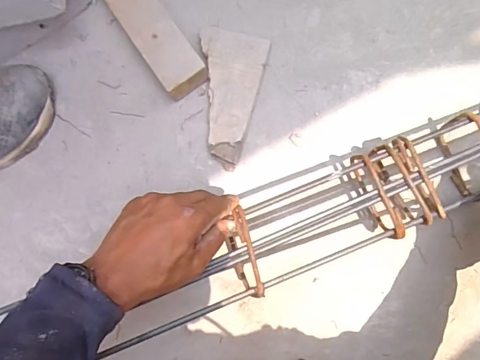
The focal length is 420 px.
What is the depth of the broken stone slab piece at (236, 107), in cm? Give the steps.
Endpoints: (258, 37), (225, 168)
Physical size ≈ 17.2 cm
Apparent size = √((258 - 225)² + (168 - 37)²) = 135 px
Depth = focal length × physical size / apparent size = 420 × 17.2 / 135 = 53.5 cm
